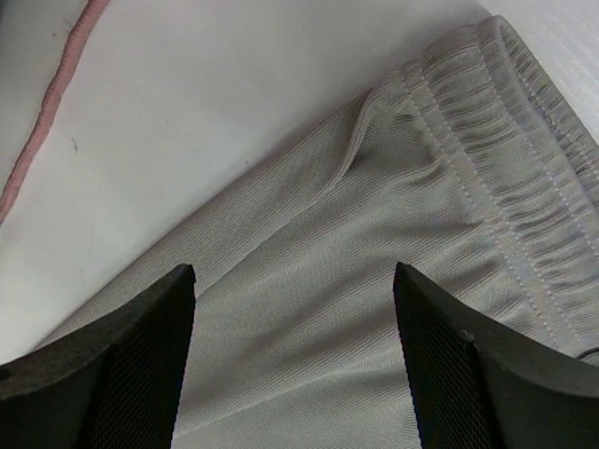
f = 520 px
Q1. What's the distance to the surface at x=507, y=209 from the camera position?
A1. 18.0 cm

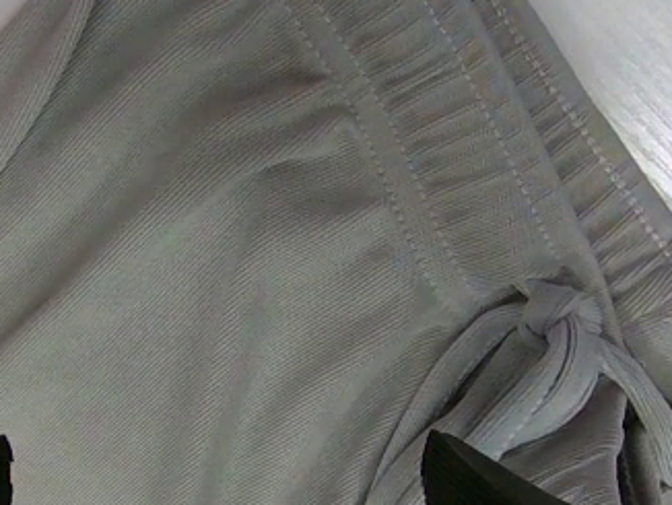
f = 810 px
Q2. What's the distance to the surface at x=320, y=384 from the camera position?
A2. 20.7 cm

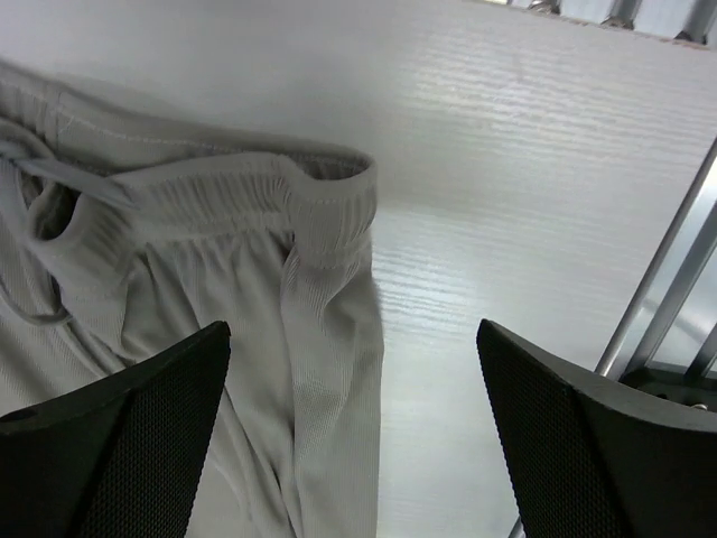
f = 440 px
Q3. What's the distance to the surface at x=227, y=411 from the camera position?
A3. 22.4 cm

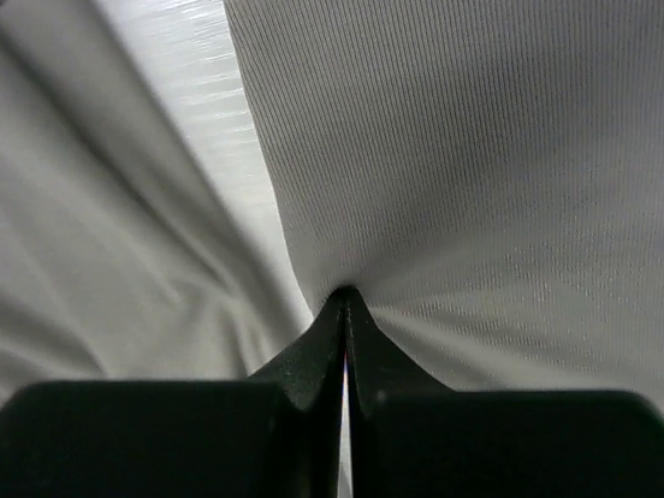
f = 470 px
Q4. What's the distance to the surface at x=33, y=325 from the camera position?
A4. 18.3 cm

